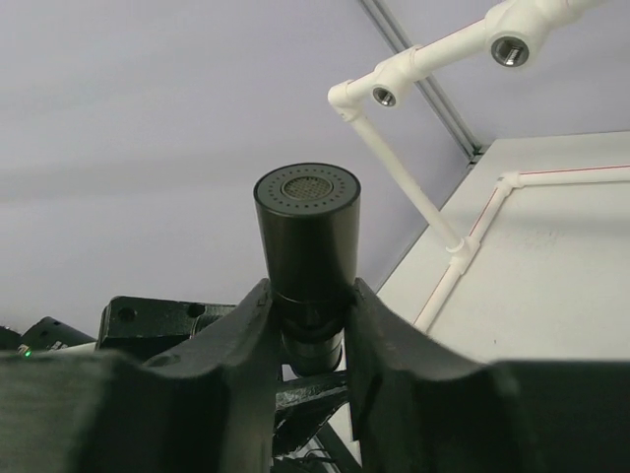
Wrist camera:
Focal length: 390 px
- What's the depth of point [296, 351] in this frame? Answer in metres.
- It's roughly 0.140 m from the lens.
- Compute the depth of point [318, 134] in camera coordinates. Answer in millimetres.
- I'd estimate 772 mm.
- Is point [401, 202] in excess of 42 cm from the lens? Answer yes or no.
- Yes
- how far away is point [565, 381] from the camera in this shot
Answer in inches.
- Maybe 1.3 in.
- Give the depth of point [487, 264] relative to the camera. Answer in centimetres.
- Looks like 66.0 cm.
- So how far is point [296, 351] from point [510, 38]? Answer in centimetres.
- Around 27.9 cm, point to point.
